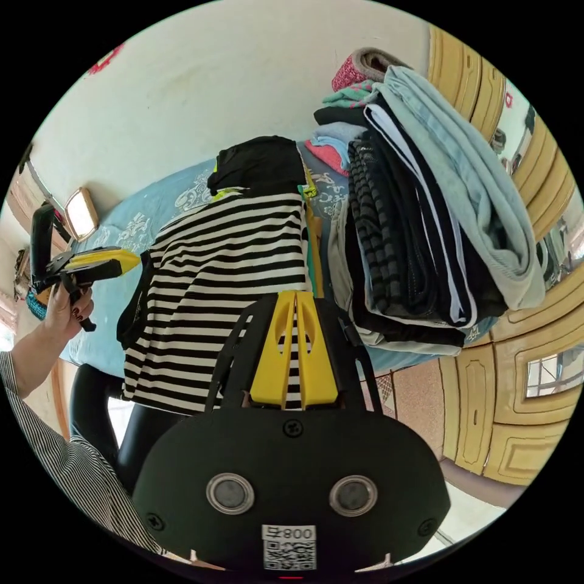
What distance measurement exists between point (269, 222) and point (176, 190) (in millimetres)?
941

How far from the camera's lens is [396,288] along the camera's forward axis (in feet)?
0.834

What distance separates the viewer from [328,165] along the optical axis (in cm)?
71.8

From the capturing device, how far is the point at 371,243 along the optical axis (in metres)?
0.333

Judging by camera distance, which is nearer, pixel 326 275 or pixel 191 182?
pixel 326 275

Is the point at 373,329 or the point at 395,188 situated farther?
the point at 373,329

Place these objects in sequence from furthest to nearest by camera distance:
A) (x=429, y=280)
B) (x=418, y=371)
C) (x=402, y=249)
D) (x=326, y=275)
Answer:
(x=418, y=371) > (x=326, y=275) > (x=402, y=249) > (x=429, y=280)

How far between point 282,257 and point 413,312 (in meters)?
0.255

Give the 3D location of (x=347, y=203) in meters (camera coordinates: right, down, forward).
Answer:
(0.190, -0.336, 0.551)

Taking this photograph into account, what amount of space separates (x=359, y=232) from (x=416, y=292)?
0.212 metres

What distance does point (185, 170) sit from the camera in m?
0.875

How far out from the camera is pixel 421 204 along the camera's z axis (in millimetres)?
195

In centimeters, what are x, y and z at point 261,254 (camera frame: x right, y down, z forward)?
(-6.7, -8.6, 34.0)

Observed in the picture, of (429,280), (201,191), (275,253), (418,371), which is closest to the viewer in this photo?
(429,280)

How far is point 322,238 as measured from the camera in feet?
1.822

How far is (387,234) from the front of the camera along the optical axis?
279 millimetres

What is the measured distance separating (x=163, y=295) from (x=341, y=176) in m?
0.866

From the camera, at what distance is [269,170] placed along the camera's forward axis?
0.643 m

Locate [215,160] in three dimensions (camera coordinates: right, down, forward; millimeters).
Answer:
(-533, -925, 878)

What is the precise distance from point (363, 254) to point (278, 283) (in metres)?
0.208

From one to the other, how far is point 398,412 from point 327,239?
4.063 ft

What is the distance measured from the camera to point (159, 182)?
2.820 ft

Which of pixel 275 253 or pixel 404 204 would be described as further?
pixel 275 253
